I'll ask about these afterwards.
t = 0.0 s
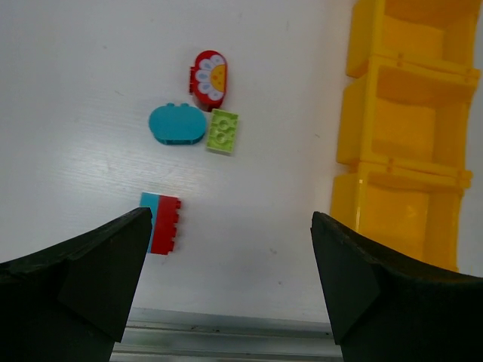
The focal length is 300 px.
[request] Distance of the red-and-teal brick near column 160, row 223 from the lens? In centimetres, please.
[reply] Approx. 31.9 centimeters
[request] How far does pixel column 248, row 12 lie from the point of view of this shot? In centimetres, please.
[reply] Approx. 38.2 centimeters
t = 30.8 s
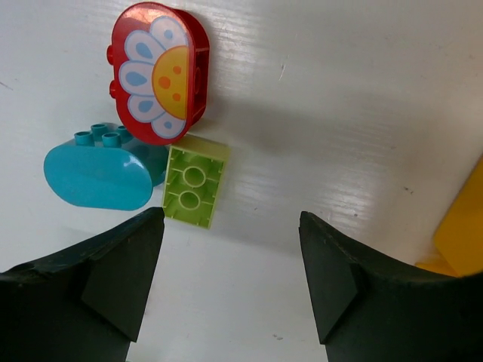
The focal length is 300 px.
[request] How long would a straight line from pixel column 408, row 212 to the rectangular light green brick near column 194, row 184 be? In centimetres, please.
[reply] Approx. 13.4 centimeters
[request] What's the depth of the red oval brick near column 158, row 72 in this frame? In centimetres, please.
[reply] Approx. 13.5 centimeters
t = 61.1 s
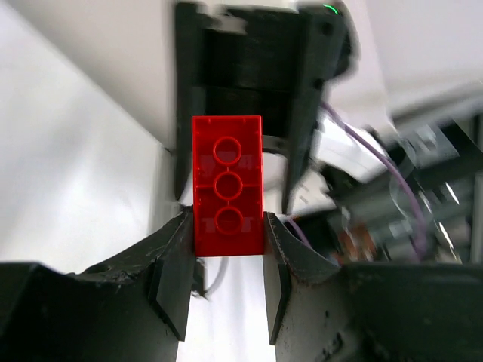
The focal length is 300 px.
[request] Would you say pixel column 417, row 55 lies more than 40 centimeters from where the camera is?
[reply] Yes
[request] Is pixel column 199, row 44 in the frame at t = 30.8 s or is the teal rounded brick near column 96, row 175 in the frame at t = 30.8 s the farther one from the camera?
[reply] The teal rounded brick near column 96, row 175 in the frame at t = 30.8 s
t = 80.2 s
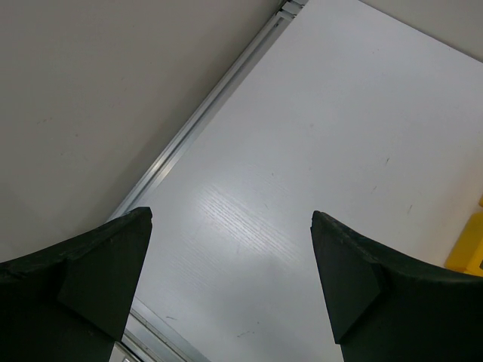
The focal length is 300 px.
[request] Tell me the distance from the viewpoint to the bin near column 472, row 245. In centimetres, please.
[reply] Approx. 41.6 centimeters
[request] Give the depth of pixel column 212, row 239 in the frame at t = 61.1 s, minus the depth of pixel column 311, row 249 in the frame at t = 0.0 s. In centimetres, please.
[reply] -24.8 centimeters
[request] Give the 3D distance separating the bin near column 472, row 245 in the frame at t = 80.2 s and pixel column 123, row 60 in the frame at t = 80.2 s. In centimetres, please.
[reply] Approx. 54.3 centimeters
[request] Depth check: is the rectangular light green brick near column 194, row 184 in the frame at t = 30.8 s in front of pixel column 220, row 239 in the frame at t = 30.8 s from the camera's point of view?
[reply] Yes
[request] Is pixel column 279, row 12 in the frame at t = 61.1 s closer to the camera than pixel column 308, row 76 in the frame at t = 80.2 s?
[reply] Yes
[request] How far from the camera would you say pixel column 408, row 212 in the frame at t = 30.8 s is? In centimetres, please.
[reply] Approx. 18.6 centimeters
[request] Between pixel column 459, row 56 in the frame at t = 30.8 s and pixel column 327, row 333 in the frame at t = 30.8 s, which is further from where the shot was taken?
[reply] Pixel column 459, row 56 in the frame at t = 30.8 s
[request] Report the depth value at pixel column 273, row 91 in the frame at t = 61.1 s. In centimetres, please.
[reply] Approx. 20.4 centimeters
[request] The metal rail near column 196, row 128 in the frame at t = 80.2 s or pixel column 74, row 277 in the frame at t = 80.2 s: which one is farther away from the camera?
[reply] The metal rail near column 196, row 128 in the frame at t = 80.2 s
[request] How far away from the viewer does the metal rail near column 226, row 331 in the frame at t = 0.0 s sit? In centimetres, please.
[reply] Approx. 36.1 centimeters
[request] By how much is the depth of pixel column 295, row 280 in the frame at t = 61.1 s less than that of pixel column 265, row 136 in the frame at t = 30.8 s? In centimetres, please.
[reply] 11.2 centimeters
